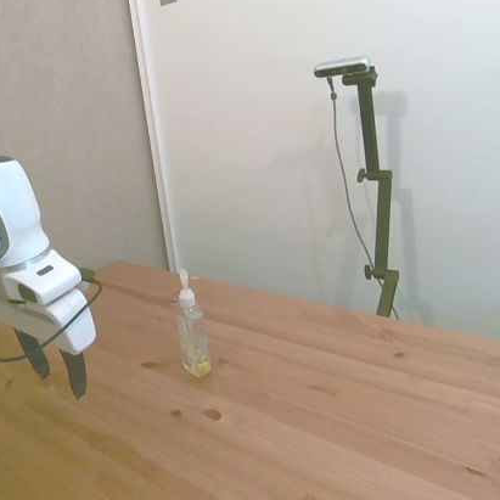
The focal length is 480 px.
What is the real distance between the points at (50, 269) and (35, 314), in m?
0.076
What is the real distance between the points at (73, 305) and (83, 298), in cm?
1.7
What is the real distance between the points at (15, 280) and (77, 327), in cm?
9.6
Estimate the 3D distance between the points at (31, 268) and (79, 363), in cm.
15.5
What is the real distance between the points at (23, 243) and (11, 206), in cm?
5.1
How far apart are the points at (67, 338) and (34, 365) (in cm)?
16.6
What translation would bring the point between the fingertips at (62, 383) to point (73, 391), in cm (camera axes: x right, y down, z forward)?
2.6, -0.5, -4.1
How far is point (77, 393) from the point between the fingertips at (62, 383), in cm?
4.9
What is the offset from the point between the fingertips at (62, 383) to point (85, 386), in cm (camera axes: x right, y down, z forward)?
4.0, -0.7, -2.8
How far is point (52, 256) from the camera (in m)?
0.635
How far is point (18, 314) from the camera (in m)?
0.668
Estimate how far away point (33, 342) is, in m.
0.712
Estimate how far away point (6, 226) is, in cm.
56.9
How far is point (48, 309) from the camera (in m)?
0.588
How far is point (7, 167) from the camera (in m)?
0.582
